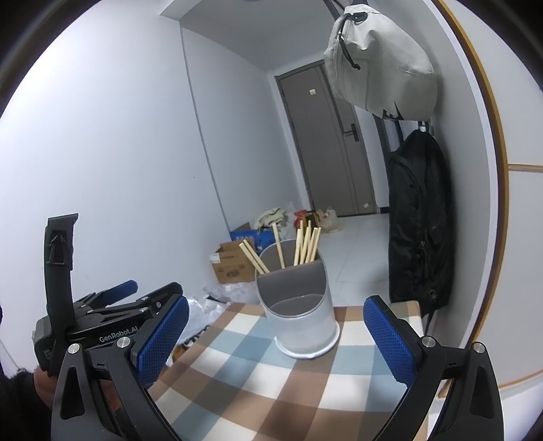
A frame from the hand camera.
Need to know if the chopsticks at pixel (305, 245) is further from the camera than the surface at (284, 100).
no
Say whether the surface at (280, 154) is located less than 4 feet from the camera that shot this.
no
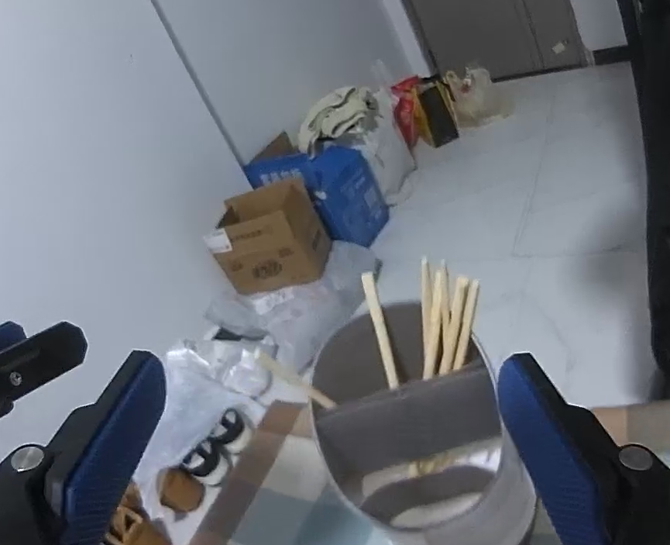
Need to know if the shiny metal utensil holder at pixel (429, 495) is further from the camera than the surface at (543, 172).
no
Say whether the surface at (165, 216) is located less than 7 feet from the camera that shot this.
yes
